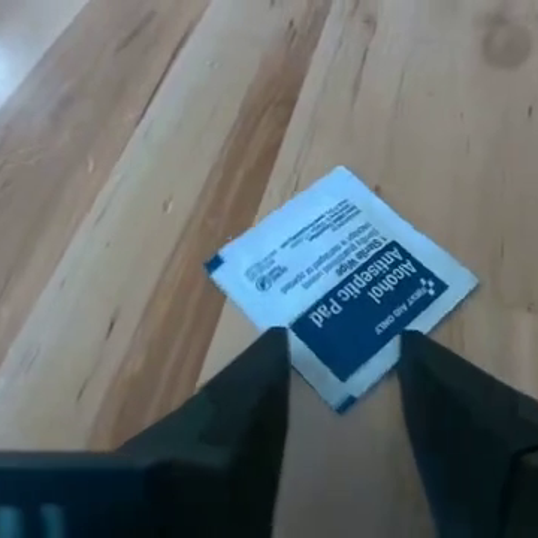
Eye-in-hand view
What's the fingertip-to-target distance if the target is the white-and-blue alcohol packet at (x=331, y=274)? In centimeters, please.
2.2 cm.
